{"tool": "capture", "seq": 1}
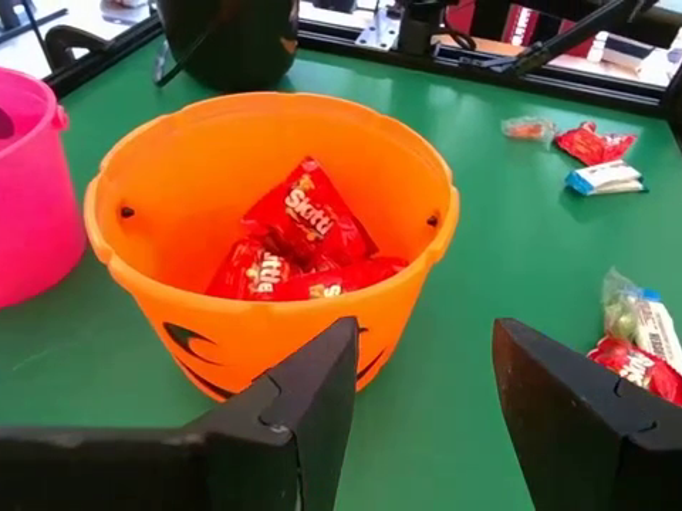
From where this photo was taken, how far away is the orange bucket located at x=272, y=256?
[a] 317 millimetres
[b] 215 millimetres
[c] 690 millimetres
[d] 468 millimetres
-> [a]
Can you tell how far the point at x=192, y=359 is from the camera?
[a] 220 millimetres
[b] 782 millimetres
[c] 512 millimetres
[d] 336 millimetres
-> [a]
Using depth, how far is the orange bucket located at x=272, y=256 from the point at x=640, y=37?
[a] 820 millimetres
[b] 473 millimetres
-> [a]
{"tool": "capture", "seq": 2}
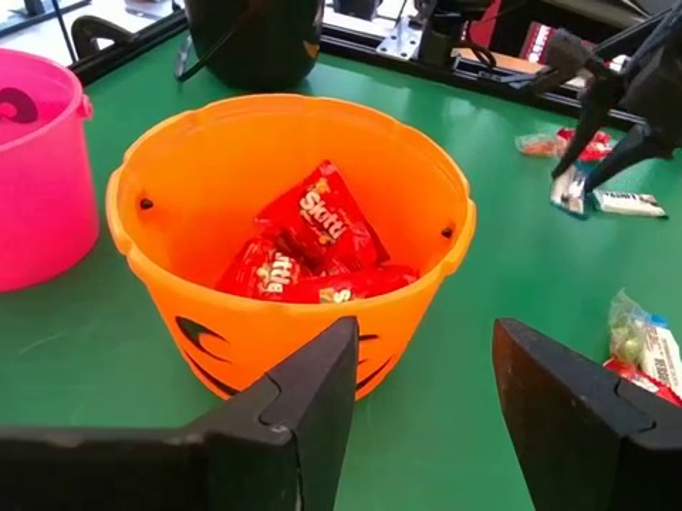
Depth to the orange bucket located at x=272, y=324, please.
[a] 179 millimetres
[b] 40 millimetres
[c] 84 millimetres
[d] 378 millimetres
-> [a]
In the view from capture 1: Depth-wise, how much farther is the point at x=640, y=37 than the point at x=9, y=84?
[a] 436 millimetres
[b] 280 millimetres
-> [a]
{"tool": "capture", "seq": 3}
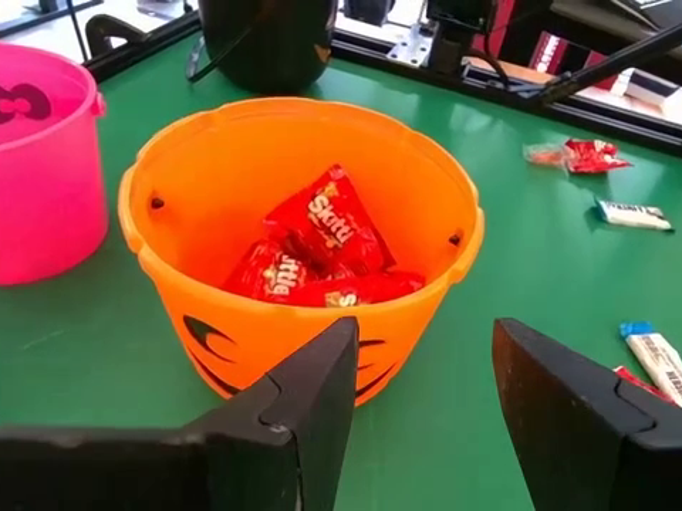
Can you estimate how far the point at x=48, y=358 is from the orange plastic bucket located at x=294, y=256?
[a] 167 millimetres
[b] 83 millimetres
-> [a]
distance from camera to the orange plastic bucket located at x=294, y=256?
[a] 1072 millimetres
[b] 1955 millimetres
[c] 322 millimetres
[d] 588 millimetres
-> [c]
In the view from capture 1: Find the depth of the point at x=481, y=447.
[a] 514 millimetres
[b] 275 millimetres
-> [b]
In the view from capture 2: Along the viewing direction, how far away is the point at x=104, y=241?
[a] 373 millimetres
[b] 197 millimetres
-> [a]
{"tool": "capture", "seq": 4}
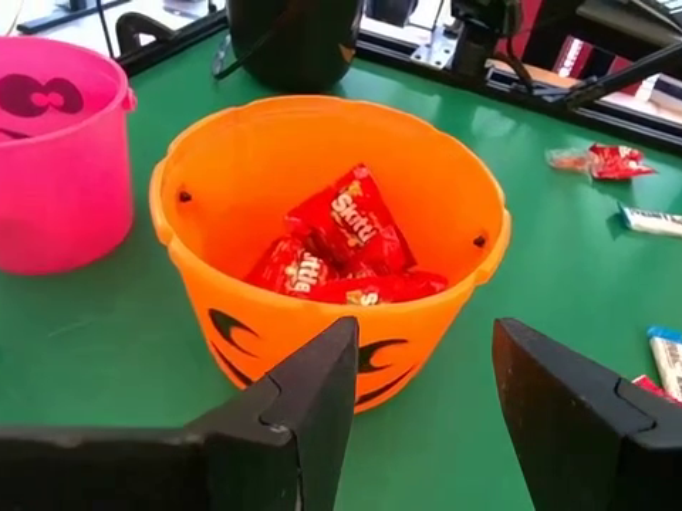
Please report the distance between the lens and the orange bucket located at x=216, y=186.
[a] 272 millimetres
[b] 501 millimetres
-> [a]
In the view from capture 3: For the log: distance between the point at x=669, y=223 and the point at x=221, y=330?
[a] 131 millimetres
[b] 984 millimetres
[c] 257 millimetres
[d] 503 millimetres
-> [d]
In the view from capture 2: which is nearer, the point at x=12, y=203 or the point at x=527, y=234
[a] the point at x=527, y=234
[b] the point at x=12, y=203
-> [b]
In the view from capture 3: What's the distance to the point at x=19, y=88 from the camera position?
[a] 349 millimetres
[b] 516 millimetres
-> [a]
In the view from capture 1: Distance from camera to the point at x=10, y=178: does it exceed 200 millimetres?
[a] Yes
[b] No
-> [a]
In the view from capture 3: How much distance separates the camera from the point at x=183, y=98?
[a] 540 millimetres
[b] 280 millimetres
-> [a]
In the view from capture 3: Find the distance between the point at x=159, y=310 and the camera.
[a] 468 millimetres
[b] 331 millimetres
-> [b]
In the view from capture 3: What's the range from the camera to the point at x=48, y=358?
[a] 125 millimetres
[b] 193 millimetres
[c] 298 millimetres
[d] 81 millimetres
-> [c]
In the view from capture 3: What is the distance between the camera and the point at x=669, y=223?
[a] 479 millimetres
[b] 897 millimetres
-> [a]
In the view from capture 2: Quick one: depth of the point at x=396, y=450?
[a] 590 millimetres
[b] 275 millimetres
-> [b]
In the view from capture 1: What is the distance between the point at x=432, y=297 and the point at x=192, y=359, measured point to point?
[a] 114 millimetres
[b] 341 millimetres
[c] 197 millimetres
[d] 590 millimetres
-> [c]
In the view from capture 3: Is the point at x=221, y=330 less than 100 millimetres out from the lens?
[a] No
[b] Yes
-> [a]
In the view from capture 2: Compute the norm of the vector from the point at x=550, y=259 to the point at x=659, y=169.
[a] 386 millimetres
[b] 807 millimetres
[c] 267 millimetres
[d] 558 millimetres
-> [c]
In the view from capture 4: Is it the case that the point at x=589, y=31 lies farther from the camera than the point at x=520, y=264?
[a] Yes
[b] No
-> [a]
